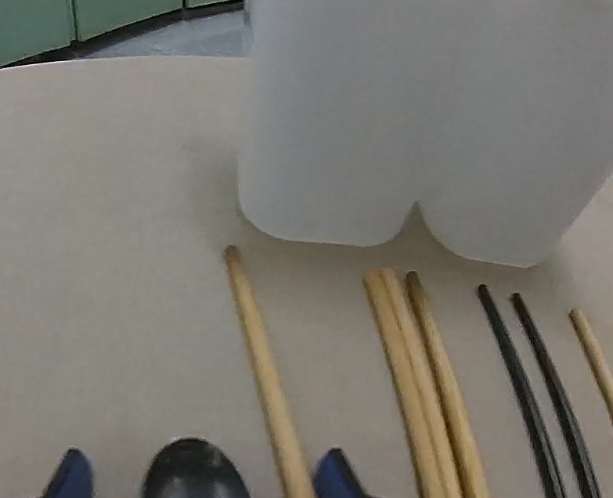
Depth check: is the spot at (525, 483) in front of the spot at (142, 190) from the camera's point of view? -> Yes.
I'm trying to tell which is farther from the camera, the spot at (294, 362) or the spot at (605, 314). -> The spot at (605, 314).
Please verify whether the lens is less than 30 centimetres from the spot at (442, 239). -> Yes.
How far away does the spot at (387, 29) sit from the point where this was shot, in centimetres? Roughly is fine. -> 11 centimetres.
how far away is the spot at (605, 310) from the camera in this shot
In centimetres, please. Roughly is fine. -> 18 centimetres.
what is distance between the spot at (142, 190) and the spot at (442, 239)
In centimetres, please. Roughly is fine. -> 11 centimetres.
